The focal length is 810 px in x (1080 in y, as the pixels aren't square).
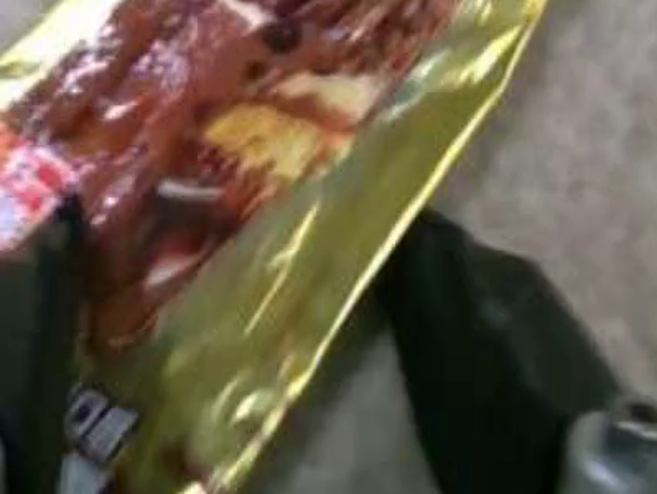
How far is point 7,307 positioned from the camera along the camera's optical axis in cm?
9.6

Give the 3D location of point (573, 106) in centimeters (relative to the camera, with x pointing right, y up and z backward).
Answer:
(3.9, 1.7, -14.4)

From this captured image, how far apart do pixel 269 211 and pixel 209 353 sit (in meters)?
0.019

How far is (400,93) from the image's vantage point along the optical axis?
13.3 cm

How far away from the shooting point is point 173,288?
0.124 metres

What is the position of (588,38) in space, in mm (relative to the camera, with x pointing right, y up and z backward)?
(42, 26, -147)

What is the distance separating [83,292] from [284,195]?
0.110 feet

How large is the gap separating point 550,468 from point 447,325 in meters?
0.022

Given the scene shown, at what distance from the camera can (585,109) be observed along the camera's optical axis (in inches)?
5.65

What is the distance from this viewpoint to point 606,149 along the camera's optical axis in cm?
14.2

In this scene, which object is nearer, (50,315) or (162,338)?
(50,315)

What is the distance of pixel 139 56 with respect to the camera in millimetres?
132

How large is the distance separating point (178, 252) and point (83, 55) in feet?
0.107

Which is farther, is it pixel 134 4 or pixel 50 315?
pixel 134 4

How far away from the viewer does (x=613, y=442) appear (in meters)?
0.089

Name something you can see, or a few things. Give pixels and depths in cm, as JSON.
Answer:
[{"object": "wrapper", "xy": [290, 0], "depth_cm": 13.7}]

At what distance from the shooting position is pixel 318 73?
0.133 m
